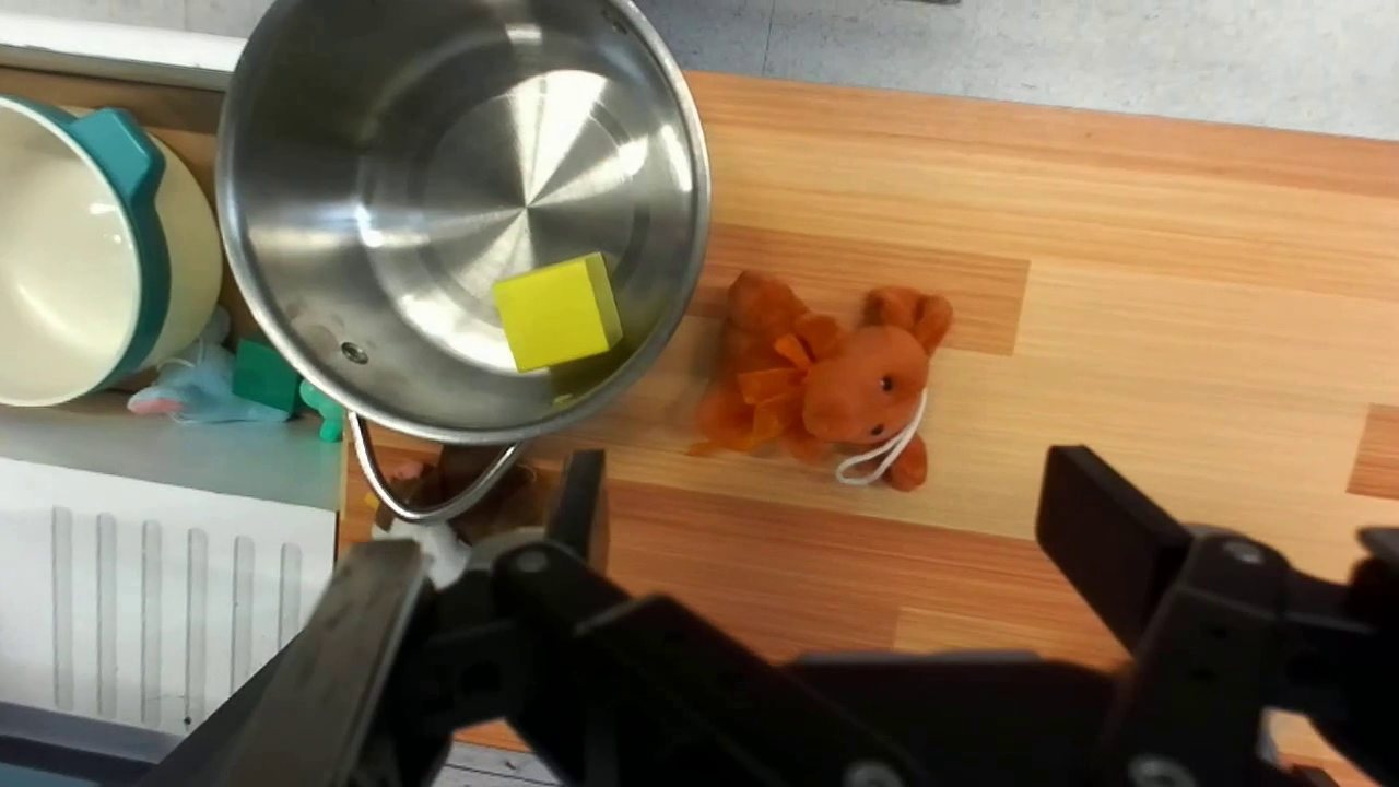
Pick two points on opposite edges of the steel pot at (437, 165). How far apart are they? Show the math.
True size ≈ 13.0 cm
Edge pixels: (263, 329), (668, 50)
Size in pixels = √((668 − 263)² + (329 − 50)²) = 492 px
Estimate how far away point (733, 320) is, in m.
0.268
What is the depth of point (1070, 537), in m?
0.151
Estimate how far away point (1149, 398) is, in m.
0.267
